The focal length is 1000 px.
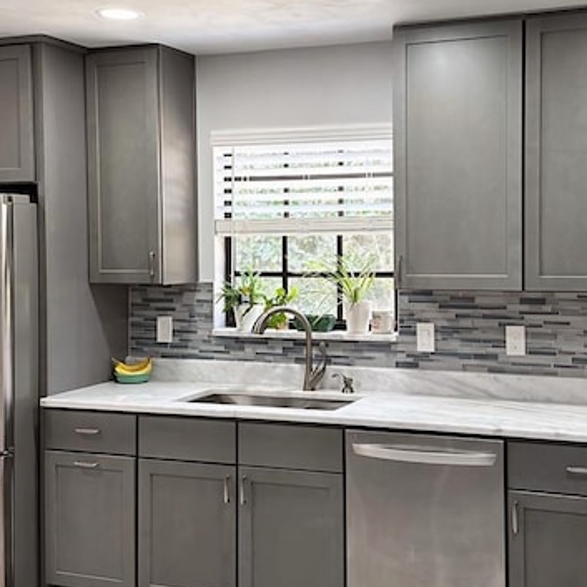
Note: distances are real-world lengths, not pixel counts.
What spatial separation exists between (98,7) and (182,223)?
118cm

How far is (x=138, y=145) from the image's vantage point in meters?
4.46

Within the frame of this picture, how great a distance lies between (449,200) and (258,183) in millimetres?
1103

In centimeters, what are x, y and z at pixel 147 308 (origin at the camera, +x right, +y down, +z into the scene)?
(-70, 7, 489)

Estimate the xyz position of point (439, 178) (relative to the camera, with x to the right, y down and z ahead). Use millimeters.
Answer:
(574, -450, 3903)

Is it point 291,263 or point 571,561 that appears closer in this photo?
point 571,561

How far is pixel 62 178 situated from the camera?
440 centimetres

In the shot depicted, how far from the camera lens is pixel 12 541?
4.22 metres

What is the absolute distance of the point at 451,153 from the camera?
3880 millimetres

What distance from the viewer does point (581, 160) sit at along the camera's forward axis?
3686mm

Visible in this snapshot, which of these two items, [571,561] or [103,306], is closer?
[571,561]

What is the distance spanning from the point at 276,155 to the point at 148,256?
751mm

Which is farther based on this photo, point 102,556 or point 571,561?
point 102,556

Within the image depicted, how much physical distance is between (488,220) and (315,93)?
110cm

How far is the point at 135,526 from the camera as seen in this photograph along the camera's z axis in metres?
4.17

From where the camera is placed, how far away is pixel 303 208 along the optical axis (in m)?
4.59

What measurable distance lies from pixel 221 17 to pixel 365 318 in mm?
1440

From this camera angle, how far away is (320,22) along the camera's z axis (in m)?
3.98

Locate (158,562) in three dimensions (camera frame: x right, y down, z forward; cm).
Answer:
(-54, 108, 412)

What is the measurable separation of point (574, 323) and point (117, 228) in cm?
203

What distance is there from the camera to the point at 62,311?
4.44m
